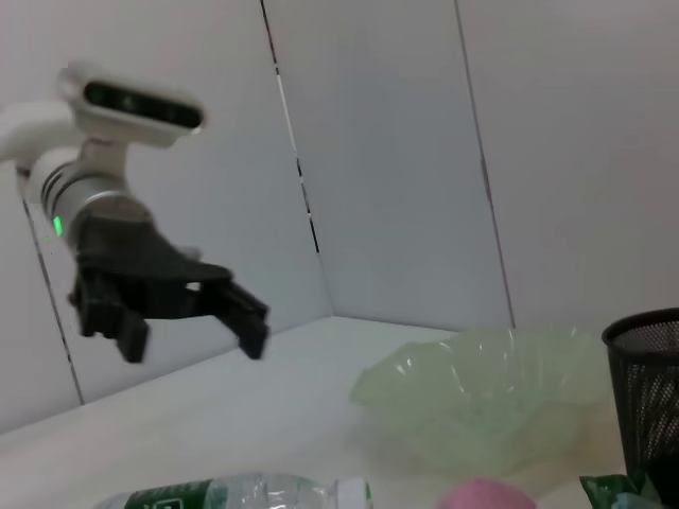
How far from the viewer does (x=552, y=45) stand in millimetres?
607

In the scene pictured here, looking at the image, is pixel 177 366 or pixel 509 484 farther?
pixel 177 366

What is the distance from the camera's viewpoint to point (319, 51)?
898 mm

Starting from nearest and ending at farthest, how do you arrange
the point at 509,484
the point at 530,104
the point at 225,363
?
1. the point at 509,484
2. the point at 530,104
3. the point at 225,363

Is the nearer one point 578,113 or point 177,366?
point 578,113

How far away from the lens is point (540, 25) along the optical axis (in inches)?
24.10

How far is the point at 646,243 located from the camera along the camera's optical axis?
587mm

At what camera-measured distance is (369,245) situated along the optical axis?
0.932m

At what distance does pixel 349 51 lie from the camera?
0.846 metres

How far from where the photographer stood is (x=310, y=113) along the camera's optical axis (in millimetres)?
958

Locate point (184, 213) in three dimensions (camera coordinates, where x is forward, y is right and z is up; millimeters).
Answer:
(930, -235, 61)

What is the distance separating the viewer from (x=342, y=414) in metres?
0.640

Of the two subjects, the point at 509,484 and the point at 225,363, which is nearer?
the point at 509,484

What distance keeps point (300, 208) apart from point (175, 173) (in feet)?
0.684

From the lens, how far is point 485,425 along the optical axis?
1.779ft

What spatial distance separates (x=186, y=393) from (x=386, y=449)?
36.9 cm

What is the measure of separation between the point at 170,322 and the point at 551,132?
0.584 meters

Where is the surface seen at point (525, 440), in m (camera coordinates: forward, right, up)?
(0.454, 0.125, -0.130)

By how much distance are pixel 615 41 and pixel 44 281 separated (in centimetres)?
71.6

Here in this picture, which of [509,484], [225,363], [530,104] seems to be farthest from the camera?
[225,363]

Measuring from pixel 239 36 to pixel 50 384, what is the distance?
55.7 cm

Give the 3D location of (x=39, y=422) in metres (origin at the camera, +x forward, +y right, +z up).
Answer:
(0.836, -0.395, -0.215)

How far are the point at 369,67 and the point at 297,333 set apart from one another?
0.424m
